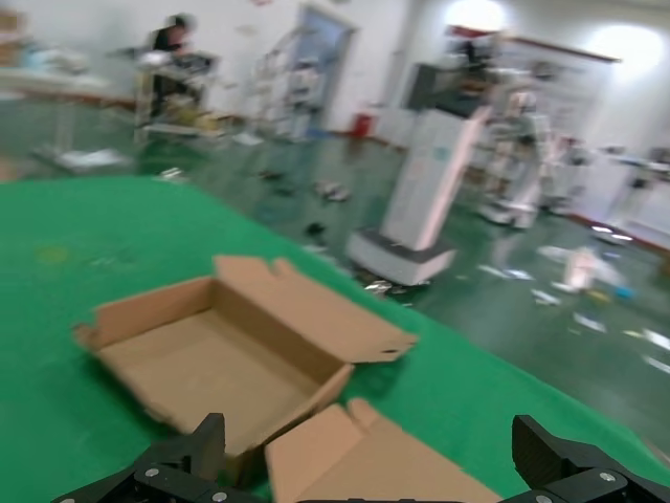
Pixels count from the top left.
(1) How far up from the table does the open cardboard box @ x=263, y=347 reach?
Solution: 5.2cm
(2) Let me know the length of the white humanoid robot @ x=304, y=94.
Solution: 117.4cm
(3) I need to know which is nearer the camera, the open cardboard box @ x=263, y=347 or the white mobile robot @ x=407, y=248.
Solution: the open cardboard box
